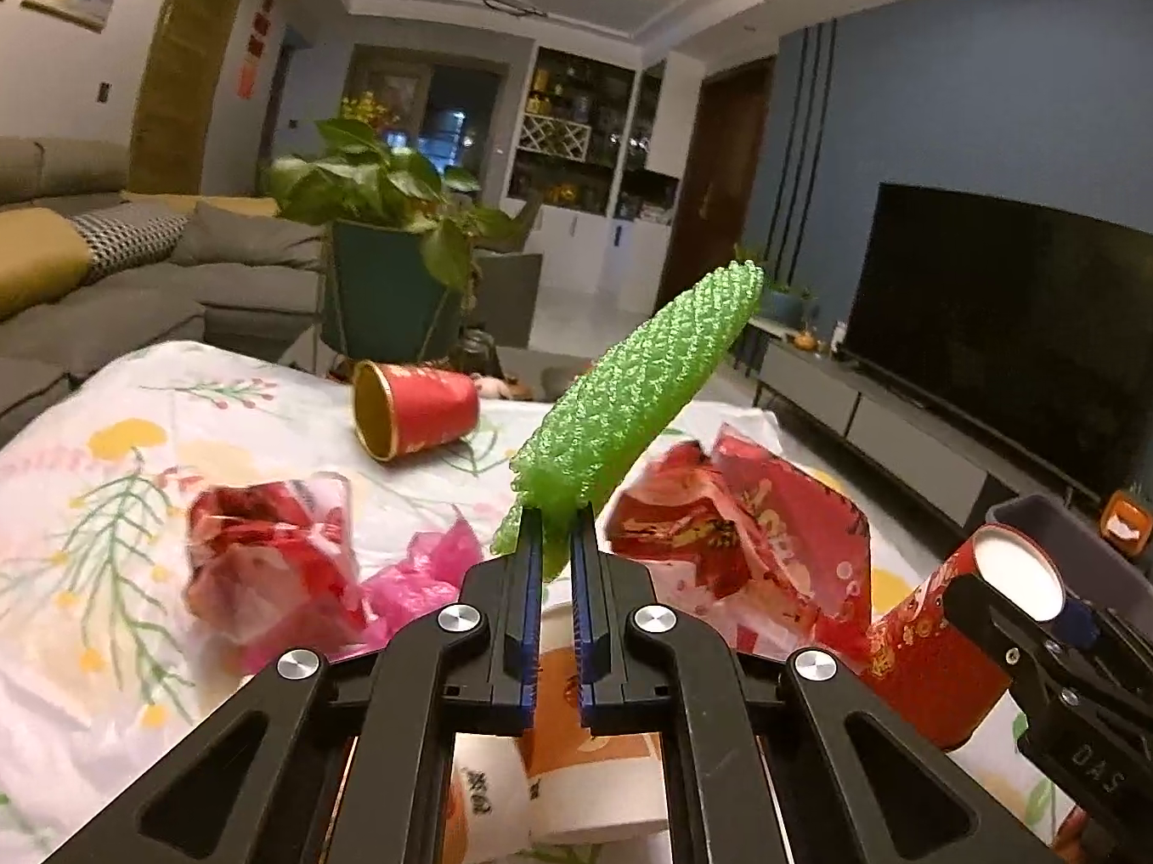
<question>xyz of the potted plant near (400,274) relative to the camera, in metres, axes x right, y down, z forward.</question>
<answer>(-0.170, -0.125, 0.521)</answer>
<question>The camera defines the axes x right, y down, z forward. What's the position of the red paper cup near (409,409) relative to it in metres?</question>
<answer>(-0.105, 0.011, 0.349)</answer>
